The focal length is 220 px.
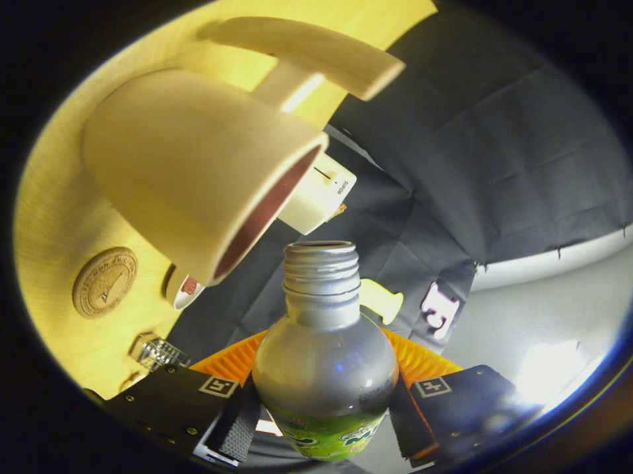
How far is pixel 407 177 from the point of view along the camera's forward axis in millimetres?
988

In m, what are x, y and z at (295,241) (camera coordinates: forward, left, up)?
(0.715, 0.069, -0.016)

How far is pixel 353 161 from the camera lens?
0.920 m

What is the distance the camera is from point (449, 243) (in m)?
1.115

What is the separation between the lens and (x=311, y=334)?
7.3 cm

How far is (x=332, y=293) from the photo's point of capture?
0.073 m

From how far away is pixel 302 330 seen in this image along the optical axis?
0.247ft

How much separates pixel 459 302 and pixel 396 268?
64.1cm

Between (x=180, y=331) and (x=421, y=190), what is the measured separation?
1246 mm

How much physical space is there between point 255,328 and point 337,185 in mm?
535

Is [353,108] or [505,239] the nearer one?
[353,108]

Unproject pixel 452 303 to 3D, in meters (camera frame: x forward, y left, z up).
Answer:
(1.035, -0.795, -0.447)

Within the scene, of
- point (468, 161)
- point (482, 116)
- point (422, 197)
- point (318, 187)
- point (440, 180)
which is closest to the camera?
point (318, 187)

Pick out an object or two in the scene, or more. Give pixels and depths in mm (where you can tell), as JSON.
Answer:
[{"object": "bottle", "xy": [322, 355], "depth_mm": 67}, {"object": "small white cap", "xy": [185, 289]}, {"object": "round cork coaster", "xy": [105, 282]}, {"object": "table", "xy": [59, 217]}, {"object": "white box", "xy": [322, 191], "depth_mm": 360}, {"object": "cream cup", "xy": [184, 164]}]

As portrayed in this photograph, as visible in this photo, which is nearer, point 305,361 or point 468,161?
point 305,361

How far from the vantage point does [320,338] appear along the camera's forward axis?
72 millimetres

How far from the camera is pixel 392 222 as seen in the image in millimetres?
935

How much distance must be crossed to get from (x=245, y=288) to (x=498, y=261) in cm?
166.0
